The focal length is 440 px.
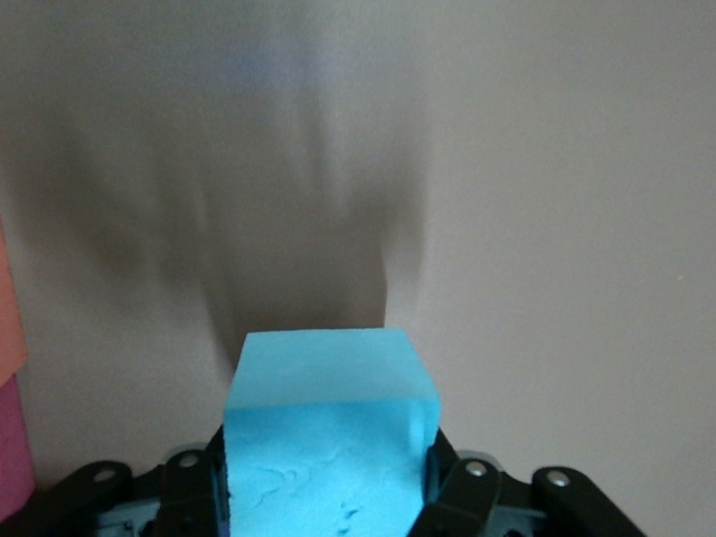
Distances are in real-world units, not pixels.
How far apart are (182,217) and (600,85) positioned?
0.172 metres

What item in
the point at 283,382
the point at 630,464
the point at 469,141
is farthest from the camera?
the point at 630,464

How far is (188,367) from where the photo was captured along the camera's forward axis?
0.595ft

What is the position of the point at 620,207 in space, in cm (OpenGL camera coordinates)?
(11.7, 3.0, -19.4)

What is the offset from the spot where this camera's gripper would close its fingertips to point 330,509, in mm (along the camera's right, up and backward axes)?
(2, -4, 43)

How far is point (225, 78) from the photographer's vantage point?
0.485ft

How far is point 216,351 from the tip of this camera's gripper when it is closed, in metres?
0.061

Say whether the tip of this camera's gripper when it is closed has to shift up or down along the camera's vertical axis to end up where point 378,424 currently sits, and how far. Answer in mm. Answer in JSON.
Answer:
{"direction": "up", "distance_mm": 21}

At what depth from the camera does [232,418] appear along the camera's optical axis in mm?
113

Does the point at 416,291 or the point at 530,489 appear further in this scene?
the point at 416,291

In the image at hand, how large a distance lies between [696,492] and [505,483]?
0.842ft

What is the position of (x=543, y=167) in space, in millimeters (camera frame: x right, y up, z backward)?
(76, 44, -181)

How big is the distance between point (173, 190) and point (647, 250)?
0.692 ft

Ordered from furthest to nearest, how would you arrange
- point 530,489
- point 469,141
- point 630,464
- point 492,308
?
point 630,464 → point 492,308 → point 469,141 → point 530,489

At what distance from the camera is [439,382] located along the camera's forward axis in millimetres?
209

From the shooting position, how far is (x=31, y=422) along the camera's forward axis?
17.8cm

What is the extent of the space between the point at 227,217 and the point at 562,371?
0.588ft

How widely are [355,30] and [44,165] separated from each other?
0.116 meters

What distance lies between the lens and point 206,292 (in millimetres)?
172

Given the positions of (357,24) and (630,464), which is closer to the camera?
(357,24)

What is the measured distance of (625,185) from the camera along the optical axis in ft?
0.625

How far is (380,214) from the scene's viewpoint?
174 mm

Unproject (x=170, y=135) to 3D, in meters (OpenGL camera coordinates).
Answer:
(-0.067, 0.048, -0.151)

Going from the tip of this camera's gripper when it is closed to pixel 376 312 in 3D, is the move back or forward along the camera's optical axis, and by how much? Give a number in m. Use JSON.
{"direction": "forward", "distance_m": 0.025}

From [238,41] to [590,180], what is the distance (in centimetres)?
15.1

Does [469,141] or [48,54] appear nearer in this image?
[48,54]

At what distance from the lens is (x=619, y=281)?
20.8cm
